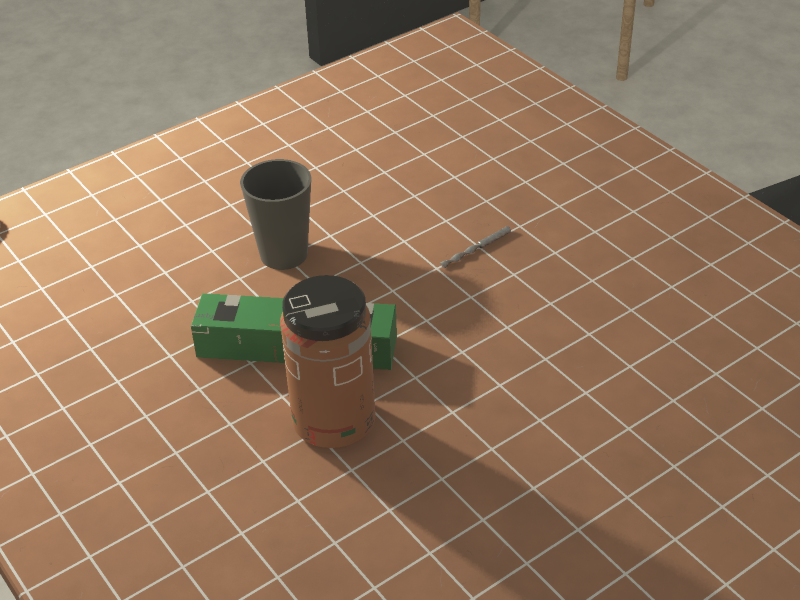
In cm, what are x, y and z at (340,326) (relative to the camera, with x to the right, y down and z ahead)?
(-4.9, 2.2, 104.9)

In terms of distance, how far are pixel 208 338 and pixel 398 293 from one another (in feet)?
0.664

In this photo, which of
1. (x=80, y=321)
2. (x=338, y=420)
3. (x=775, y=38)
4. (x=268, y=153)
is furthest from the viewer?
(x=775, y=38)

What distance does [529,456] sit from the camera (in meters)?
1.132

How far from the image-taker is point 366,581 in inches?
40.86

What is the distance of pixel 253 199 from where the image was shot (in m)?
1.263

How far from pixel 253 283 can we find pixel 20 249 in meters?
0.261

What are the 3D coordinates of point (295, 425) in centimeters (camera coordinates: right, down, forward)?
(-9.3, 11.2, 114.6)

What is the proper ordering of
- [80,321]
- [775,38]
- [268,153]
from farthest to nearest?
[775,38]
[268,153]
[80,321]

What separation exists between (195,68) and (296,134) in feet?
6.031

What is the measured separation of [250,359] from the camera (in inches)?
48.36

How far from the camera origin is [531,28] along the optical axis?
3371 mm

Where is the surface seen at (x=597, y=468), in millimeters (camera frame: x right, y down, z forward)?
(172, 147, 1120)

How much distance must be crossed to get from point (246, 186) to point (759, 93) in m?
2.126

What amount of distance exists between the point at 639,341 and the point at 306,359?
0.352m

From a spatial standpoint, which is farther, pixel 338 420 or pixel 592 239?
pixel 592 239

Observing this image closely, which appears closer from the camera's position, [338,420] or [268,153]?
[338,420]

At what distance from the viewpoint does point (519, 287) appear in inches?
51.19

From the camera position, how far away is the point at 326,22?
3185mm

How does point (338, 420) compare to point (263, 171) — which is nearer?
point (338, 420)

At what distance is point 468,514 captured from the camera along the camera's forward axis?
1.086m

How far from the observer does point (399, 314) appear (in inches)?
50.18

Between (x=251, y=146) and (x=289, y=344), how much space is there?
48.3 centimetres
